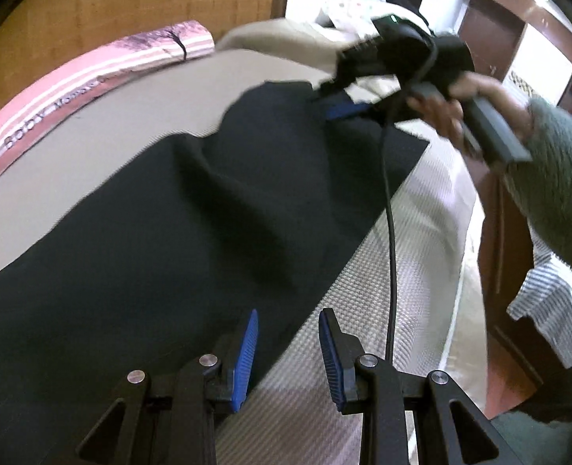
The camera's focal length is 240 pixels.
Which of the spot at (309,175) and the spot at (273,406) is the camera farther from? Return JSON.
{"answer": "spot at (309,175)"}
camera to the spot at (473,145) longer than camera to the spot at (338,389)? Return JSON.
{"answer": true}
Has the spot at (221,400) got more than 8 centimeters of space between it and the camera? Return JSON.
{"answer": false}
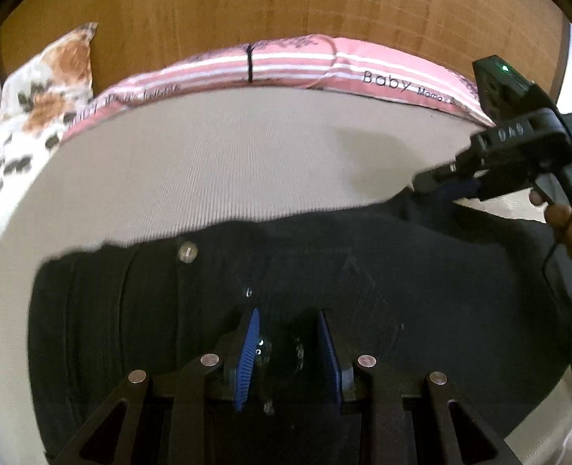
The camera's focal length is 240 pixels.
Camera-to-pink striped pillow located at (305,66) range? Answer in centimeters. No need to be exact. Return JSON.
{"answer_cm": 33}
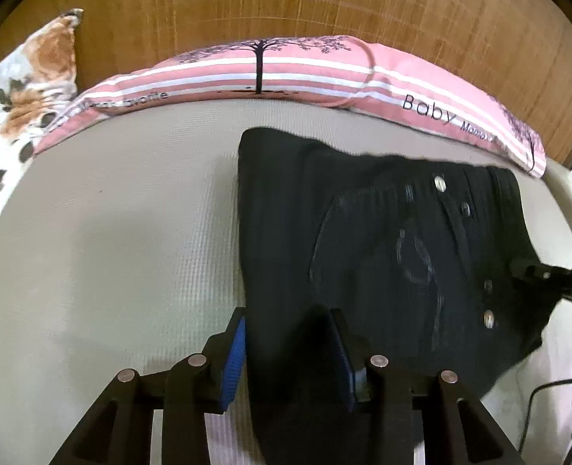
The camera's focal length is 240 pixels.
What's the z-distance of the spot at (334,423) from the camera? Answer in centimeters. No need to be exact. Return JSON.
{"answer_cm": 9}
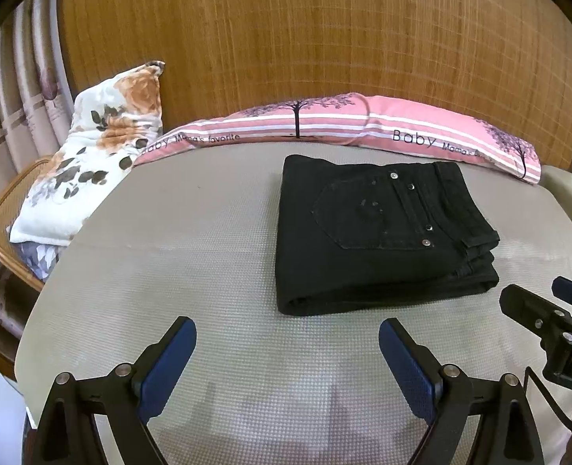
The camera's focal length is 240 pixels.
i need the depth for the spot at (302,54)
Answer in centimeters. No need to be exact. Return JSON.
{"answer_cm": 49}
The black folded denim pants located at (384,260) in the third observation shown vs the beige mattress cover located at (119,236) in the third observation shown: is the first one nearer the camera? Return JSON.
{"answer": true}
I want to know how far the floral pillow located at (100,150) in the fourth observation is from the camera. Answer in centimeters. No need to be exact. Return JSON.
{"answer_cm": 52}
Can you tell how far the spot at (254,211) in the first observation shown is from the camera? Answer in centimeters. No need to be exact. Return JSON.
{"answer_cm": 18}
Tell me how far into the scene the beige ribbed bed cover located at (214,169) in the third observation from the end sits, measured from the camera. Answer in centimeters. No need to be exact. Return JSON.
{"answer_cm": 22}
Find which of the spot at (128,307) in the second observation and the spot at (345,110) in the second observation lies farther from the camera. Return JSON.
{"answer": "spot at (345,110) in the second observation"}
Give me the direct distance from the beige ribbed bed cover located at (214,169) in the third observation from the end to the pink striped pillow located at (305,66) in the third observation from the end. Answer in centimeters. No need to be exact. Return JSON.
{"answer_cm": 26}
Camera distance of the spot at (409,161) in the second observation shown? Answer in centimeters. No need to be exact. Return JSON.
{"answer_cm": 25}
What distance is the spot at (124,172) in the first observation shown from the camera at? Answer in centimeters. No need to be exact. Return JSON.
{"answer_cm": 19}
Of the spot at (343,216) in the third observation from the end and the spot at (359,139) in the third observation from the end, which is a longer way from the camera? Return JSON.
{"answer": "spot at (359,139) in the third observation from the end"}
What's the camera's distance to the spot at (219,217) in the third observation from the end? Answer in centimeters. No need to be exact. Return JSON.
{"answer_cm": 19}
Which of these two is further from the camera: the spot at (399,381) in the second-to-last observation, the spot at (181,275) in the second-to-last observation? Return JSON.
{"answer": "spot at (181,275) in the second-to-last observation"}
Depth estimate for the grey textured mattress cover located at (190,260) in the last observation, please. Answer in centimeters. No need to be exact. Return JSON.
{"answer_cm": 28}
